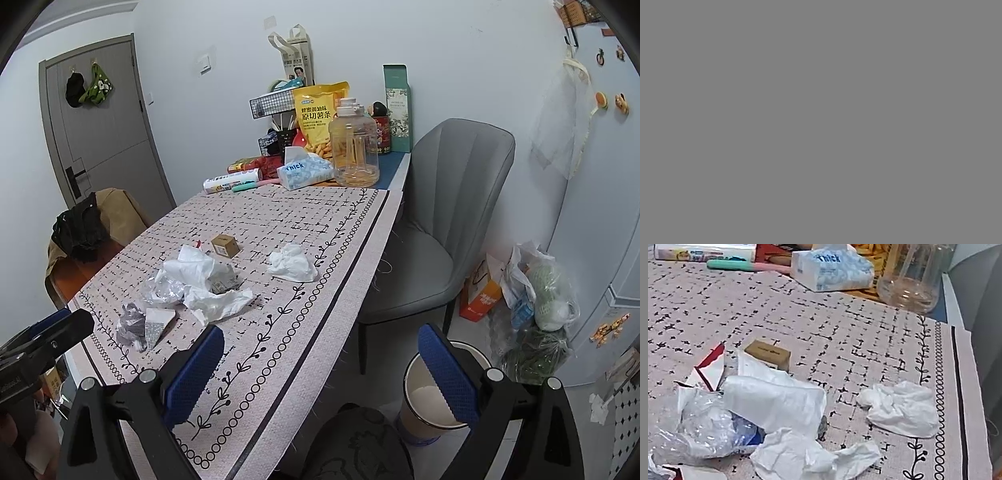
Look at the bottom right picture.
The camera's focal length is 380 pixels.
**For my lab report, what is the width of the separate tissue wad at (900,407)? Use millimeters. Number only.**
53

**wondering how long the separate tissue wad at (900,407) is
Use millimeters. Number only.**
75

